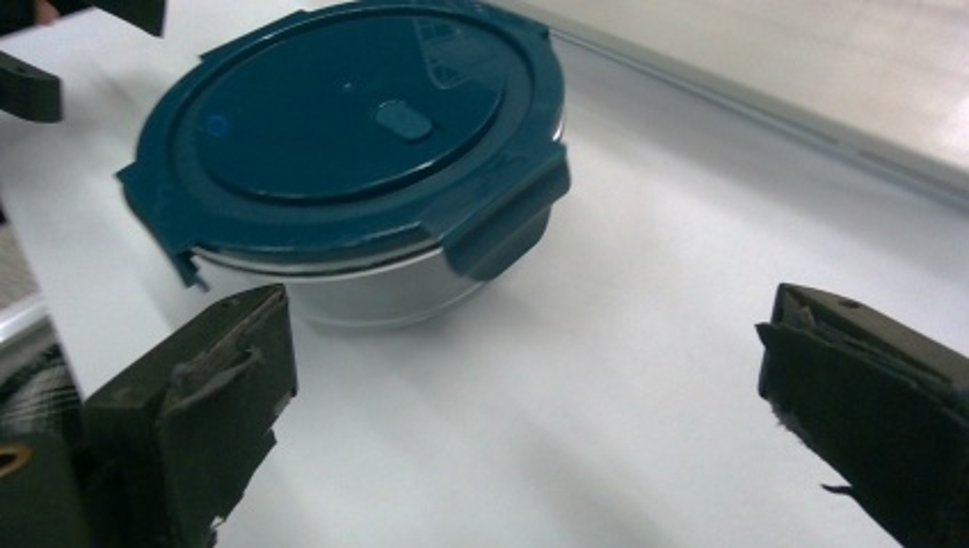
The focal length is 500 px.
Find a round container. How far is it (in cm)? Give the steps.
Position in the image: (348, 167)
Endpoints: (135, 162), (565, 162)
Size in the image = 565 - 135 = 430 px
Actual size: about 13.8 cm
Distance = focal length * actual size / size in the image = 500 * 13.8 / 430 = 16.0 cm
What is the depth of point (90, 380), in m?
0.19
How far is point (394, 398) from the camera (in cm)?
17.8
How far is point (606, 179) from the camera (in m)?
0.24
